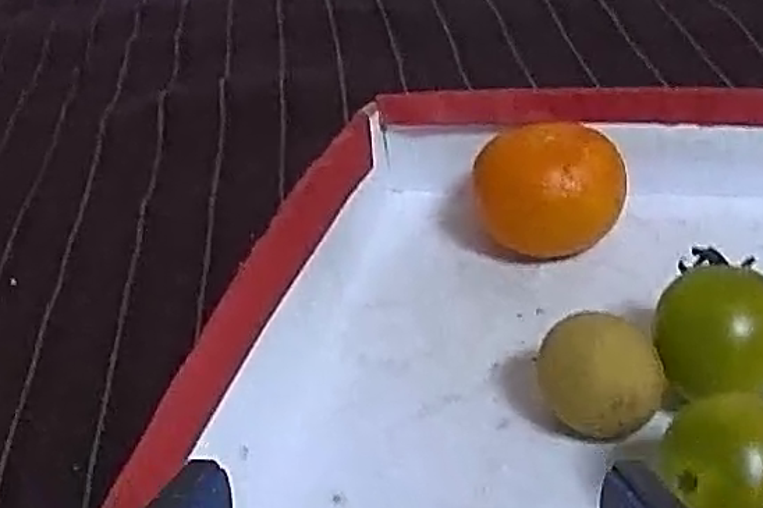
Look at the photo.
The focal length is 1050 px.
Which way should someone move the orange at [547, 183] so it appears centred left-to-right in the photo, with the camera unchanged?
left
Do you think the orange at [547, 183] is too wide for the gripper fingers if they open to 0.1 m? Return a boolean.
false
